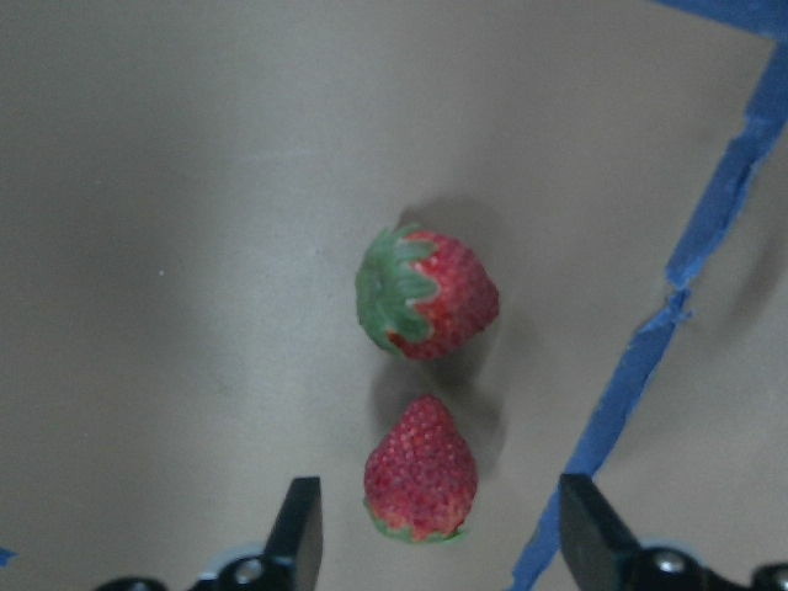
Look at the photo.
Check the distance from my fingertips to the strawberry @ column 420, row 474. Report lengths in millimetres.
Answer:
approximately 17 millimetres
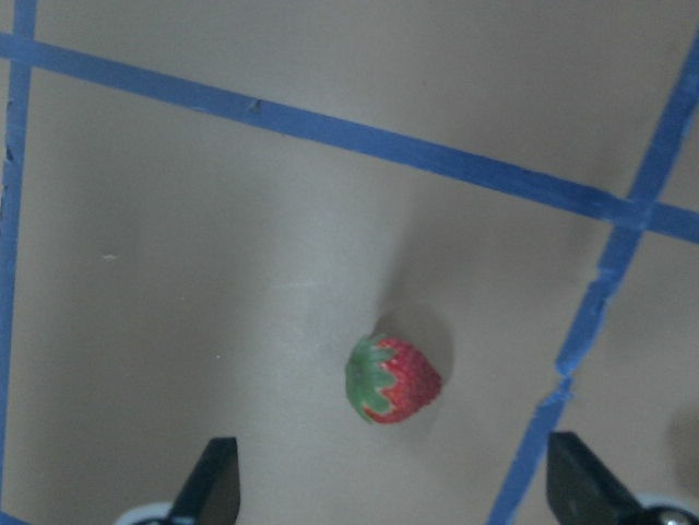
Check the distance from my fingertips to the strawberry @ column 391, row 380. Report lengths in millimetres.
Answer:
approximately 21 millimetres
